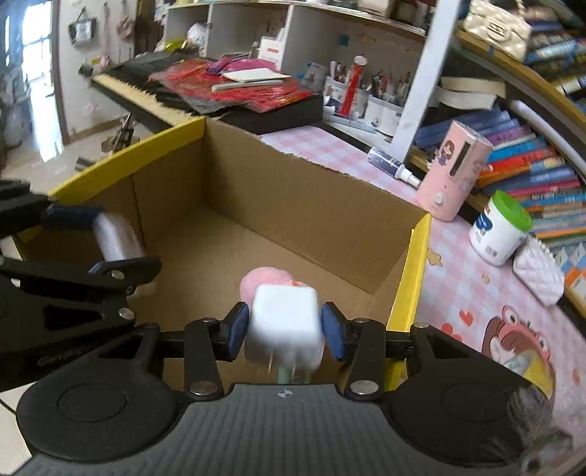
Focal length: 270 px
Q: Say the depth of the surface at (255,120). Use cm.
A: 48 cm.
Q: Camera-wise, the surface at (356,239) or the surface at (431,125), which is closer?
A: The surface at (356,239).
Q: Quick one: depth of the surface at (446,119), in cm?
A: 46 cm.
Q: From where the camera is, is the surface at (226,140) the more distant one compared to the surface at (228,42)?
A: No.
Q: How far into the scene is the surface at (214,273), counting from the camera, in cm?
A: 26 cm.
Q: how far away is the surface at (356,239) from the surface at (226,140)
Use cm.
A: 16 cm.
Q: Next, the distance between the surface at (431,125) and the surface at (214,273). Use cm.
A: 53 cm.
